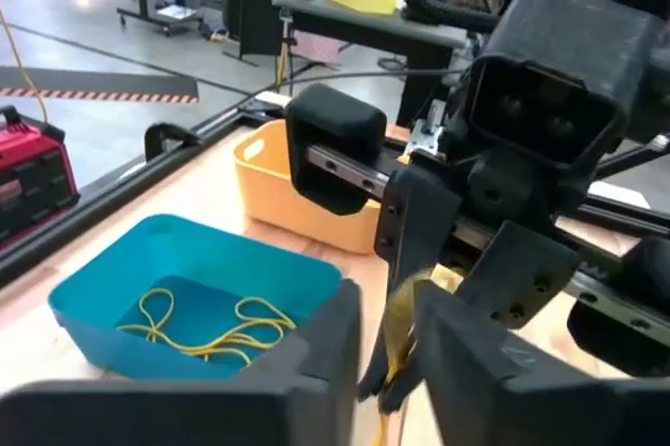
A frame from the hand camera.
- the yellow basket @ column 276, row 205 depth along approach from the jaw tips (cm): 34
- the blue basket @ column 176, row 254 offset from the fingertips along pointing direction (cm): 25
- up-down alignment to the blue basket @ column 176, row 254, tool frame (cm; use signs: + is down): 10
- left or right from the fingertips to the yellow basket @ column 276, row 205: left
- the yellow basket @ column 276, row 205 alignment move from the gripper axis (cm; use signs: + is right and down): (-10, 8)
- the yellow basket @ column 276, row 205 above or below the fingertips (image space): above
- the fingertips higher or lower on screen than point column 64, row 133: lower
